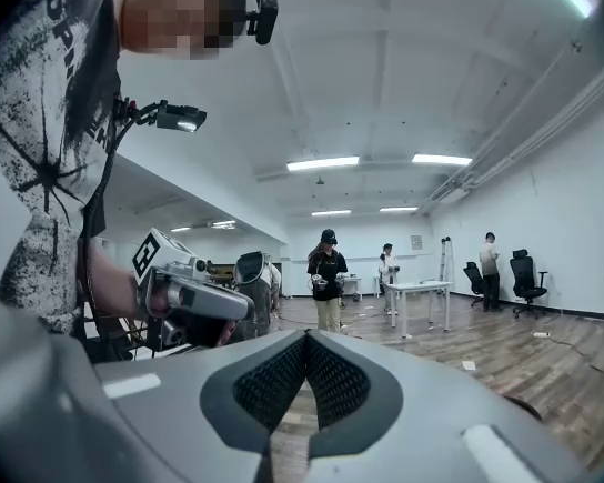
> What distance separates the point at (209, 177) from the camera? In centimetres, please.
Maybe 255.0 cm.
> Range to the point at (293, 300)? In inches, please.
Depth: 207.1 in.
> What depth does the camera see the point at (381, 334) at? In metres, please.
Estimated at 2.210 m.
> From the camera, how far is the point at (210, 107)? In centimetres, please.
The camera is 225.3 cm from the point at (210, 107).
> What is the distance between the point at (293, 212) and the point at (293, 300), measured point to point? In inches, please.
Straight line: 113.4 in.
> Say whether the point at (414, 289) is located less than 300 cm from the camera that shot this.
Yes
